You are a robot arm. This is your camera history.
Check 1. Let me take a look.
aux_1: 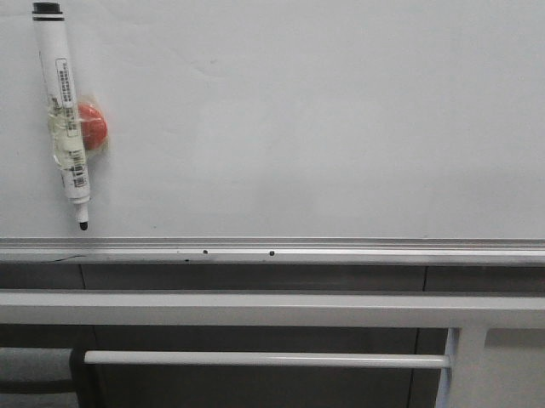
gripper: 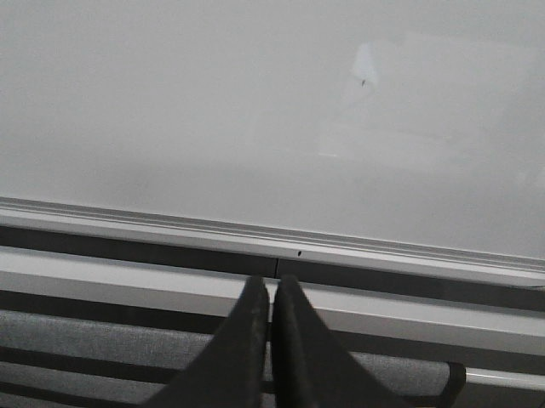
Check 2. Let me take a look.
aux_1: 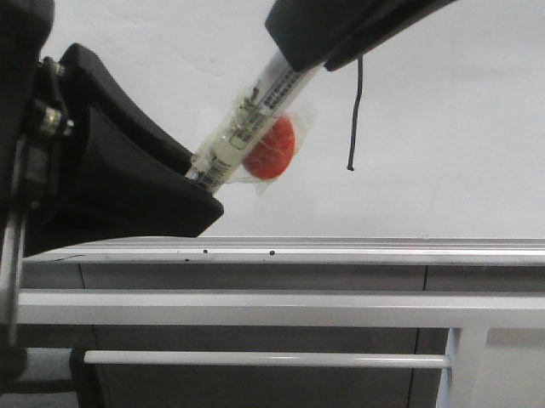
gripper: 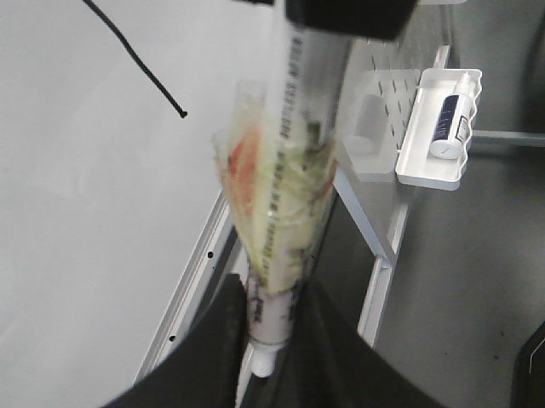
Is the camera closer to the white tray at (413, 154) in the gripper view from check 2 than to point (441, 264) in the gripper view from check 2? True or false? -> True
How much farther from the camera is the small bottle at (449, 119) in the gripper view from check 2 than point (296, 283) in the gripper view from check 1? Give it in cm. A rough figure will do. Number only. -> 49
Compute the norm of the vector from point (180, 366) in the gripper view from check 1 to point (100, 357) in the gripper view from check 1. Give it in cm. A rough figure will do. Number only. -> 6
